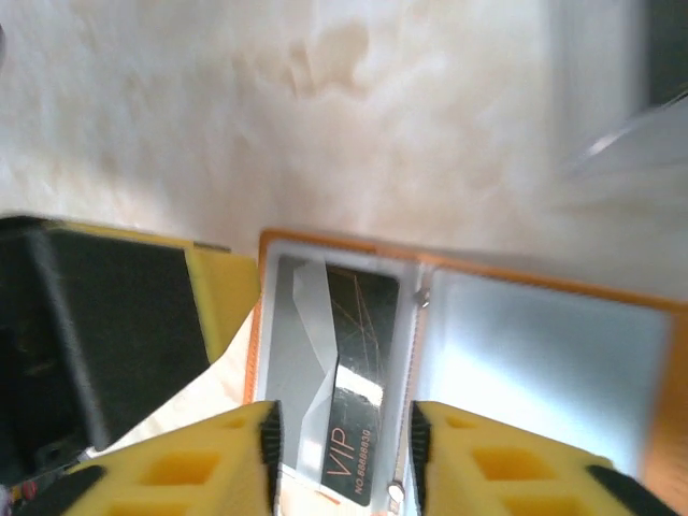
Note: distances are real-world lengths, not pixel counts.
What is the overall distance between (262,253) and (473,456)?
0.141m

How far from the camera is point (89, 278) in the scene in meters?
0.104

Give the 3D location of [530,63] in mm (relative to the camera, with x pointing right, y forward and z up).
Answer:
(56, 125, 59)

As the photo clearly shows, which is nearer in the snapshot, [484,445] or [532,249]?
[484,445]

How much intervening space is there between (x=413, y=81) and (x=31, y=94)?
0.338 meters

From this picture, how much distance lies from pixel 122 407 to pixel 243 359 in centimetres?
9.5

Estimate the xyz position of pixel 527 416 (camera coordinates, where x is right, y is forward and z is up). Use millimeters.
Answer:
(55, 127, -46)

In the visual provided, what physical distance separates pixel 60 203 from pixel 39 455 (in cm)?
26.1

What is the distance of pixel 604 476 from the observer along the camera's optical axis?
61 millimetres

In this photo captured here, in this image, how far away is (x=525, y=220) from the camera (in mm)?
129

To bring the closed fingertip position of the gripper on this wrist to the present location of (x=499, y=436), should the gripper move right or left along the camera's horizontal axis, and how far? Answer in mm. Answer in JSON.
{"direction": "right", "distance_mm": 26}

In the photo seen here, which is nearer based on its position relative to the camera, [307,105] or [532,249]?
[532,249]

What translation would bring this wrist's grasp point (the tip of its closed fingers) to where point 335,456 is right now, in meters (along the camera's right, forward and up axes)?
(-0.004, 0.070, -0.040)

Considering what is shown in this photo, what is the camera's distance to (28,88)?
33.7cm

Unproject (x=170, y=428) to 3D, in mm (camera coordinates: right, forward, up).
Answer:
(-101, 245, -97)

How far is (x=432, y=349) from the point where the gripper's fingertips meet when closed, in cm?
5.8

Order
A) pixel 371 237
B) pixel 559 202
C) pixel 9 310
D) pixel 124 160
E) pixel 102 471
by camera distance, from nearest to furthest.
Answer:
pixel 102 471
pixel 9 310
pixel 559 202
pixel 371 237
pixel 124 160

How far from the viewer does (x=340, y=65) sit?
16.4 cm

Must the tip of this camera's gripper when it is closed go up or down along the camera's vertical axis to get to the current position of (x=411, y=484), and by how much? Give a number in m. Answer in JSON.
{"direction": "down", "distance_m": 0.042}

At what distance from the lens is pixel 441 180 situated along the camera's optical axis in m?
0.143

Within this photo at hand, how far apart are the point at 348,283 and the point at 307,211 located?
4.0 centimetres

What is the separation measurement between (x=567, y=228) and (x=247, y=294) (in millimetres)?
102

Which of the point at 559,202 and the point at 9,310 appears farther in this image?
the point at 559,202

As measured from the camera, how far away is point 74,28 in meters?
0.287

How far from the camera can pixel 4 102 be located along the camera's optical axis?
0.367 metres

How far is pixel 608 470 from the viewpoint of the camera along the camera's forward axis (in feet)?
0.204

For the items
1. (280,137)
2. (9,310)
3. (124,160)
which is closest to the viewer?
(9,310)
